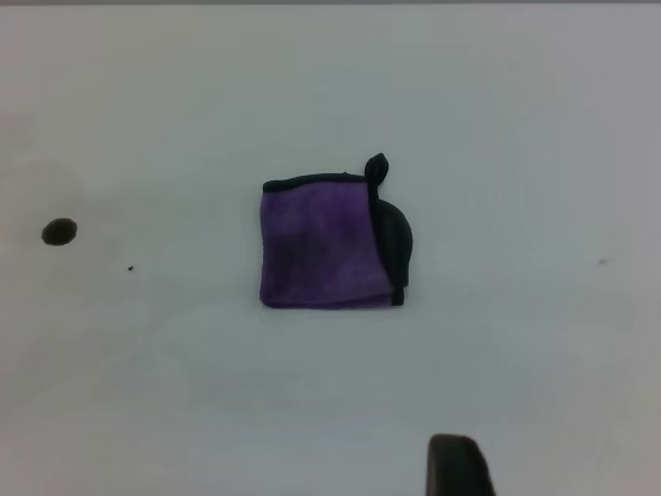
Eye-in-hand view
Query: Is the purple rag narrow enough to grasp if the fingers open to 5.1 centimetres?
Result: No.
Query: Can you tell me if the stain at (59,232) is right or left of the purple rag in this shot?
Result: left
